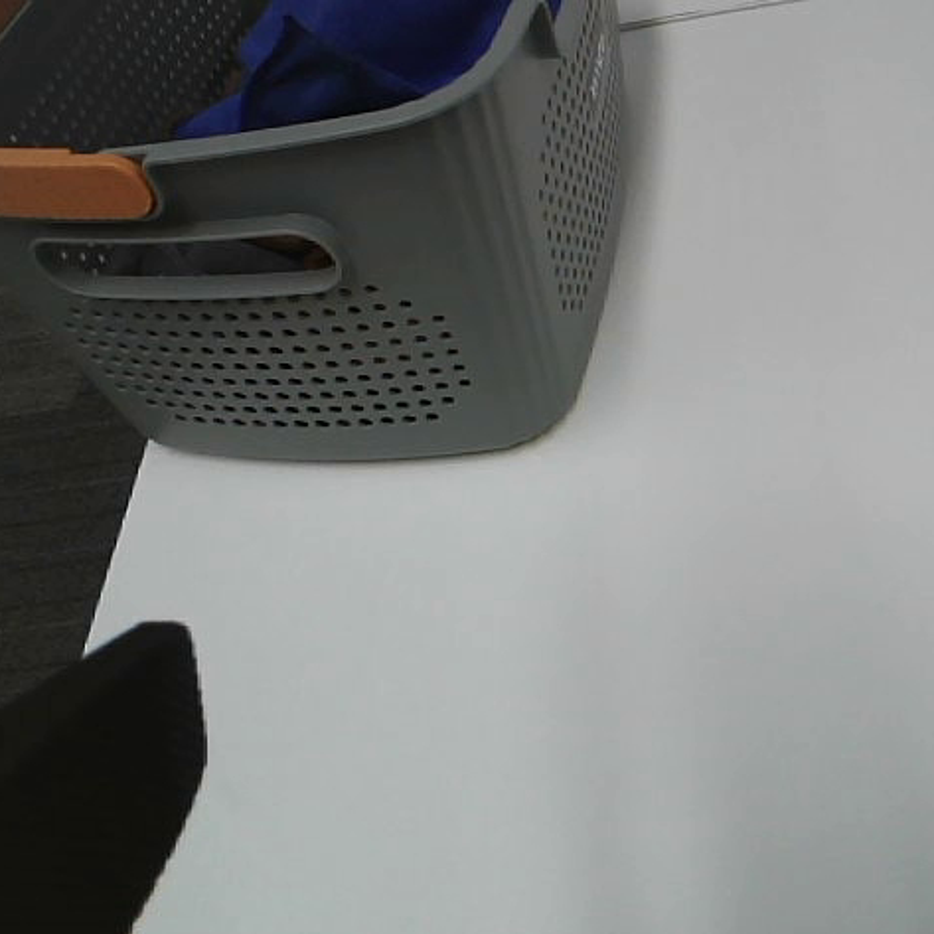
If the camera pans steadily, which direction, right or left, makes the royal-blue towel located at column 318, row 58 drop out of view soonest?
Right.
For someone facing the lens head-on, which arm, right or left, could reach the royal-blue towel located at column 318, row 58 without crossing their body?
Right.
